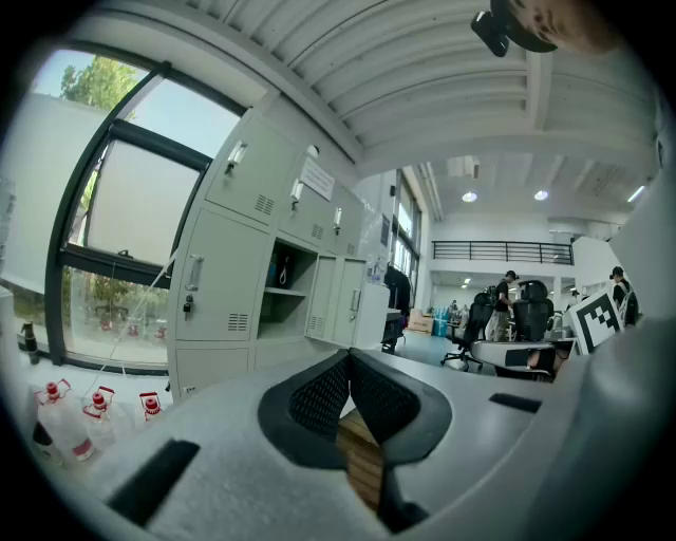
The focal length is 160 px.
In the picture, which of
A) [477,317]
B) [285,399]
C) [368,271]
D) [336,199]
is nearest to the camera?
[285,399]

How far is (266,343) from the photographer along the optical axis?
593 millimetres

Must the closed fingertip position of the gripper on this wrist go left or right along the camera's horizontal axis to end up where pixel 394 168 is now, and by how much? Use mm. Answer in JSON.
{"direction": "right", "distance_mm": 602}

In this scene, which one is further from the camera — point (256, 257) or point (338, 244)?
point (338, 244)

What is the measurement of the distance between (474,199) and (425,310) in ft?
14.32

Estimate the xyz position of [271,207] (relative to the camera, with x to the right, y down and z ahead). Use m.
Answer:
(-0.277, -0.254, 0.584)

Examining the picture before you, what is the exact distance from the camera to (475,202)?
178.90 inches

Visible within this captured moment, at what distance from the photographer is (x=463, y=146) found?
3.368 ft

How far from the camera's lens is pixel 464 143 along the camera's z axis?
994 mm

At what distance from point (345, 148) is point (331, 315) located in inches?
69.33

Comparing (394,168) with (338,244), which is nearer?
(338,244)

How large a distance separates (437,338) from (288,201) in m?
4.38

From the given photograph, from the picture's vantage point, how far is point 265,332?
0.68m

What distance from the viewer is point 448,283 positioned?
543.5 centimetres

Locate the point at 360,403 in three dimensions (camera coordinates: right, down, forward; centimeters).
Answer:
(1.2, 8.4, 8.4)

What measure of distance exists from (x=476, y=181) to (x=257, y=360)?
647.8 cm

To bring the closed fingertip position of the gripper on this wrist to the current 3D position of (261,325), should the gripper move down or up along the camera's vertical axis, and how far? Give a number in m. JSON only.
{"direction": "down", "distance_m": 0.231}

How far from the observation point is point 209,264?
0.43 metres

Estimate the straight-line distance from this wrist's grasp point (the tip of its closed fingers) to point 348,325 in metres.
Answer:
0.63

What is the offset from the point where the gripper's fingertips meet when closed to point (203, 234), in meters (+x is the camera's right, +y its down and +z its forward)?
(-0.441, -0.170, 0.294)

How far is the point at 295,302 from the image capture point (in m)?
0.87

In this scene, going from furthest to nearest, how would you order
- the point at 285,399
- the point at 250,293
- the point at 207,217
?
the point at 250,293 > the point at 207,217 > the point at 285,399

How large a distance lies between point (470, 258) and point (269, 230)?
6806mm

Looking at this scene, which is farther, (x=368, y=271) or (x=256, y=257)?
(x=368, y=271)

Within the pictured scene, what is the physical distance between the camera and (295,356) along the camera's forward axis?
70.6 cm

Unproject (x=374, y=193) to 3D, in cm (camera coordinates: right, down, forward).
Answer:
(48.0, -111.7, 215.3)

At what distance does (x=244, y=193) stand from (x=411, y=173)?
4.91m
